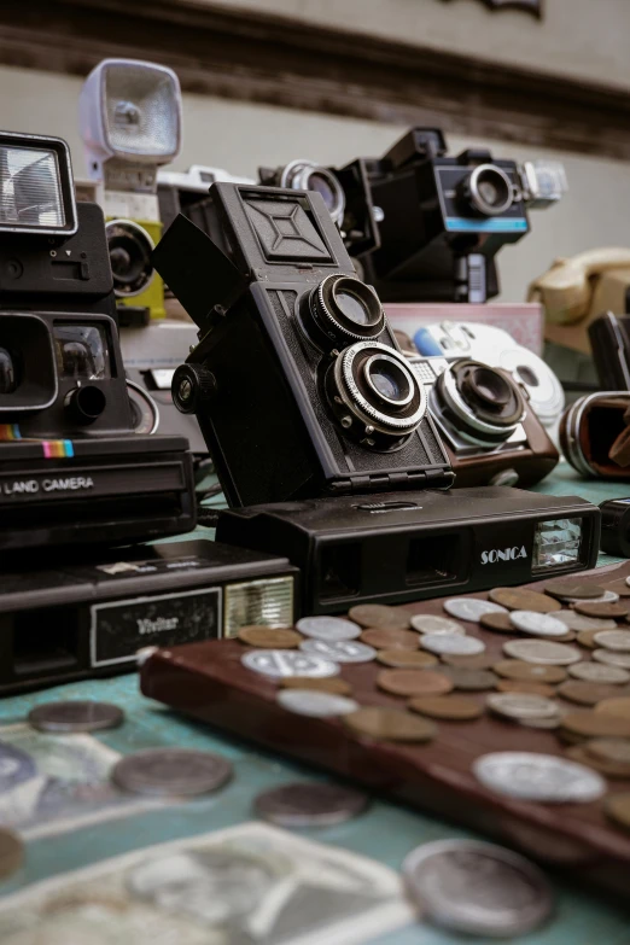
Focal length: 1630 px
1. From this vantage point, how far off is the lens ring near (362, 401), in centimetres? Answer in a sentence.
In this image, the depth of the lens ring near (362, 401) is roughly 56.0 cm.
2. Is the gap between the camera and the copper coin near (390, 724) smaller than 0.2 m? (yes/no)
no
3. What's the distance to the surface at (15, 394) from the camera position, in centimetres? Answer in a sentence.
The distance between the lens and the surface at (15, 394) is 50.9 cm.
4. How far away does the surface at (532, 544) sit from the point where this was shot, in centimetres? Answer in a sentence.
Relative to the camera, the surface at (532, 544) sits at a depth of 55.5 cm.
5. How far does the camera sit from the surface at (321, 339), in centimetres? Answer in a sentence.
The camera is separated from the surface at (321, 339) by 57.6 cm.
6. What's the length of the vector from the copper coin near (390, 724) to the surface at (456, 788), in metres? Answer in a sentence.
The actual distance between the copper coin near (390, 724) and the surface at (456, 788) is close to 0.028 m.
